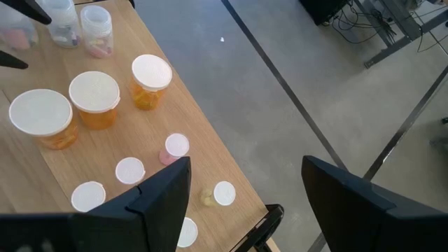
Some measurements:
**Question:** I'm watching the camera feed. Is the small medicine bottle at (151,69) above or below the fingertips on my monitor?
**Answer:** above

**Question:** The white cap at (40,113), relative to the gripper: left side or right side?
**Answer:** left

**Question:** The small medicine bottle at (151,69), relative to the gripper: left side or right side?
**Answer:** left

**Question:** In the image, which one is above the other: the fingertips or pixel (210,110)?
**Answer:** pixel (210,110)

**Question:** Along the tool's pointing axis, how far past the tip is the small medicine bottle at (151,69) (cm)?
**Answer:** 17.5 cm

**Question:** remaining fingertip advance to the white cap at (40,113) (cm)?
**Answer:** 9.9 cm

